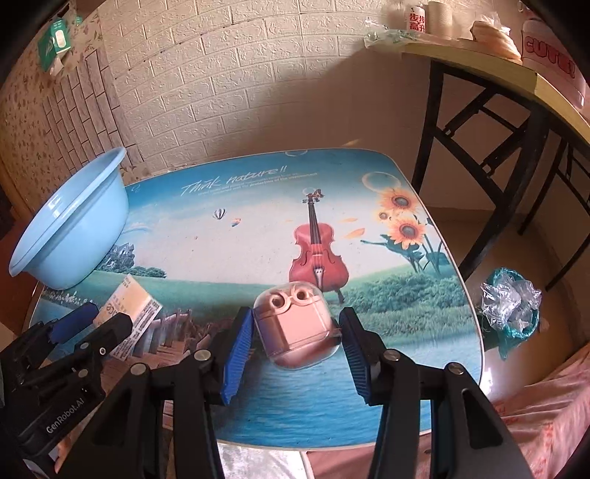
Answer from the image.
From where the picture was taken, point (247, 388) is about 4.8 inches away.
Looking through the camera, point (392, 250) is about 7.2 inches away.
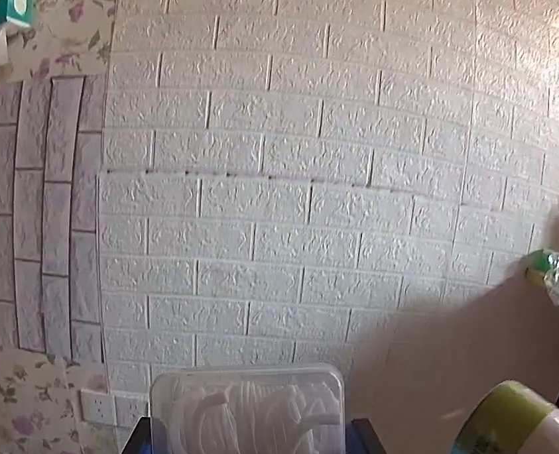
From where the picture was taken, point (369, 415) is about 32.1 inches away.
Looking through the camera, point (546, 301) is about 31.3 inches away.
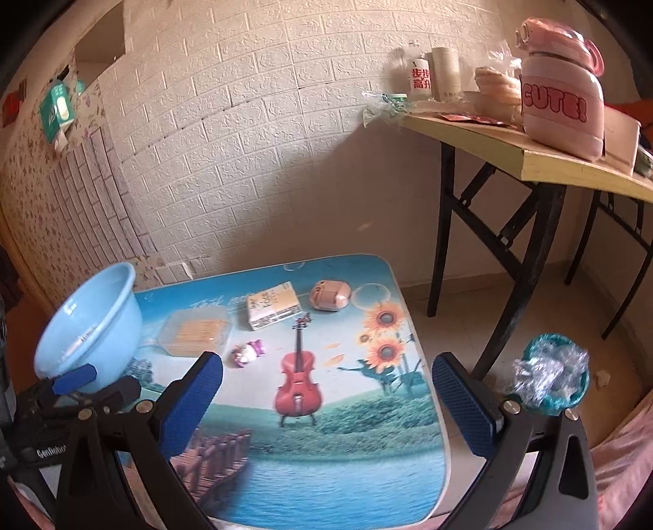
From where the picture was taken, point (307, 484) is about 5.8 inches away.
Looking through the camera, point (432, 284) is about 33.4 inches away.
